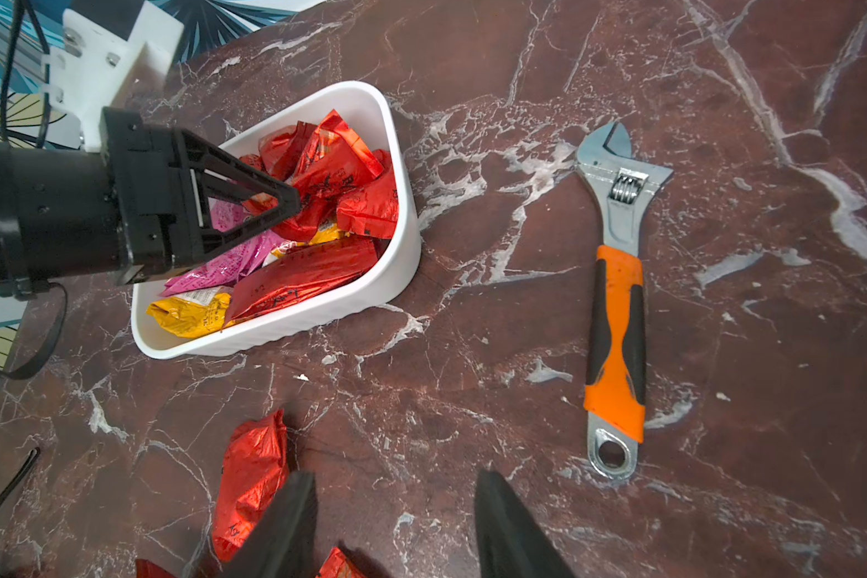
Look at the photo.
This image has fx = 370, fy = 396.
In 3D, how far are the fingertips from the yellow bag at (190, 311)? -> The yellow bag at (190, 311) is 0.262 meters away.
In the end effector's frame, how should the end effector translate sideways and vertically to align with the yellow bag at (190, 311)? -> Move the gripper 0.164 meters to the left and 0.069 meters down.
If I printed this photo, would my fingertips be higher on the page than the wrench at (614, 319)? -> No.
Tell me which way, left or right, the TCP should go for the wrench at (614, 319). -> It's right for the wrench at (614, 319).
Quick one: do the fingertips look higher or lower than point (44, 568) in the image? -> The fingertips are higher in the image.
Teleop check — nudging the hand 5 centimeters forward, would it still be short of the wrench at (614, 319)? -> Yes
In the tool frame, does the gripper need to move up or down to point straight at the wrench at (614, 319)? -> For pointing at the wrench at (614, 319), the required vertical shift in the gripper's own frame is down.
